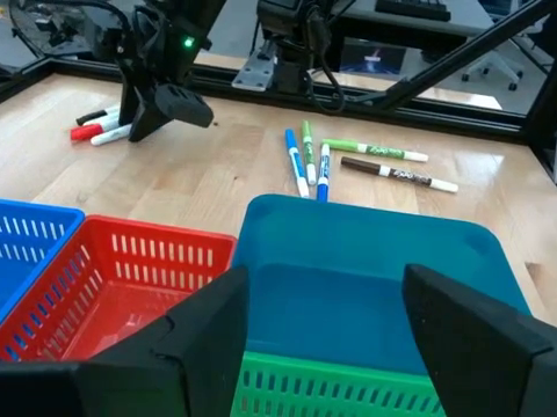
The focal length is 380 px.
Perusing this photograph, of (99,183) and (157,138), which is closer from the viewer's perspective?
(99,183)

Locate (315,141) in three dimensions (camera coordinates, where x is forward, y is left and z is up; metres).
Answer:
(0.485, -0.047, 0.086)

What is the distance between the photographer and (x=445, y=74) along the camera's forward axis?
0.492 meters

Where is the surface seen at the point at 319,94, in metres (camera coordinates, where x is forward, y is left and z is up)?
(0.568, -0.062, 0.173)

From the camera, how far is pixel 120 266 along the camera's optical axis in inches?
11.24

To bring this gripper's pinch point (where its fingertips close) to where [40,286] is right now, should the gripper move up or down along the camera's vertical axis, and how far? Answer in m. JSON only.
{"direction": "down", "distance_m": 0.026}

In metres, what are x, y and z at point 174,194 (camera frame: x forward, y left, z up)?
(0.386, 0.106, 0.015)

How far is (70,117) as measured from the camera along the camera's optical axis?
485 mm

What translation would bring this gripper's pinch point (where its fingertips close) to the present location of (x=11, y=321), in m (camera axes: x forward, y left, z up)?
(0.095, 0.158, -0.041)

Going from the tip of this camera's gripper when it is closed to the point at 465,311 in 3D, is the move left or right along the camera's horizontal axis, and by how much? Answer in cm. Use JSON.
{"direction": "right", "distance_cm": 2.4}

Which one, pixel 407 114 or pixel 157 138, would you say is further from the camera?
pixel 407 114

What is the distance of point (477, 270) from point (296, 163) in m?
0.221

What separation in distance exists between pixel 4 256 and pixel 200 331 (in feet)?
0.999

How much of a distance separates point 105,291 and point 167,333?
249mm

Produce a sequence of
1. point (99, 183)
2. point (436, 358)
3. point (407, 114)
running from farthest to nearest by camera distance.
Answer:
1. point (407, 114)
2. point (99, 183)
3. point (436, 358)

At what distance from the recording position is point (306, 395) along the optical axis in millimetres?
207

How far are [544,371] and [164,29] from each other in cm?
41.4

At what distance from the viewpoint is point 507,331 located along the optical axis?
0.210ft

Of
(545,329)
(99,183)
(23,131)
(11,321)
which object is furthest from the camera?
(23,131)

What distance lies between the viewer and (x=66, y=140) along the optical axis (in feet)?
1.458

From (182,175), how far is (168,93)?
86mm

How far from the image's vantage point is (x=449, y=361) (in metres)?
0.080

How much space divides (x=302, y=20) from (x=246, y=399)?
1.463 feet

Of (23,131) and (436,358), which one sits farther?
(23,131)

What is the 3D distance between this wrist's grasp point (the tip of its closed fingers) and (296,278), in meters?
0.205

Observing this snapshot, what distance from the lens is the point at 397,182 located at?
43.2 centimetres

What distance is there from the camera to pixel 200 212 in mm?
368
